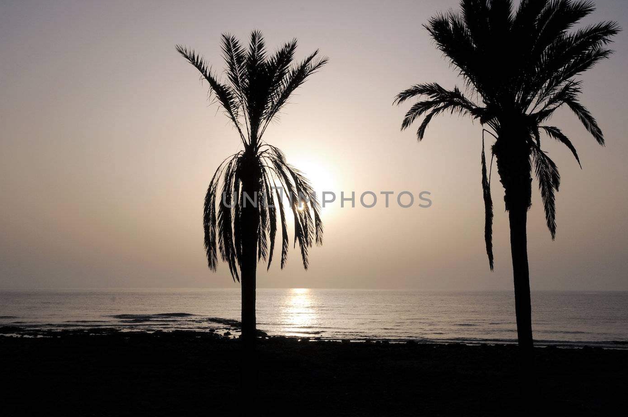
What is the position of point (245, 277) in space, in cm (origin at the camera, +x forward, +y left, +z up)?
(1270, 180, -180)

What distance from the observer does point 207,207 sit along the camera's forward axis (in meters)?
13.5

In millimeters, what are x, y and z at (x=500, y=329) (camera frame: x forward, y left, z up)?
(56583, -21948, -14234)

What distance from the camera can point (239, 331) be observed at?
4928 centimetres

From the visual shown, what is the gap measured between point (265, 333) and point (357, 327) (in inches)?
671

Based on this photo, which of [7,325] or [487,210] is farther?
[7,325]

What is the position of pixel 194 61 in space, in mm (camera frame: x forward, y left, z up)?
(13345, 3317, 4077)

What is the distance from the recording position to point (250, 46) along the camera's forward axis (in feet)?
44.9

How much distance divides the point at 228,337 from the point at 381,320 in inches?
1465

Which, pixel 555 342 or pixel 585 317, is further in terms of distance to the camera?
pixel 585 317

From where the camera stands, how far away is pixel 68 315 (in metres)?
76.2

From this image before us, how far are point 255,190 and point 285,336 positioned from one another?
29963 mm

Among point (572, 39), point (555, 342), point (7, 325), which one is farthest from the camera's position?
point (7, 325)

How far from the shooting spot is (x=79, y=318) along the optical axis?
6881cm

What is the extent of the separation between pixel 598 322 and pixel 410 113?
6711 centimetres

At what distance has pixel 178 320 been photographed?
2624 inches

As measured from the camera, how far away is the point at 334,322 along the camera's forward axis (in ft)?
237

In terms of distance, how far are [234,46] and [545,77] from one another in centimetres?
862

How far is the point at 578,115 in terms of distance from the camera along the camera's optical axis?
14.0m

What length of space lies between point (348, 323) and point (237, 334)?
2508 centimetres

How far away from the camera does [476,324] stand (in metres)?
62.8

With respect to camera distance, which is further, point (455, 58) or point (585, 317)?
point (585, 317)

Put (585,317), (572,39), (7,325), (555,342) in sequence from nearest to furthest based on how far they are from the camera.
(572,39) → (555,342) → (7,325) → (585,317)
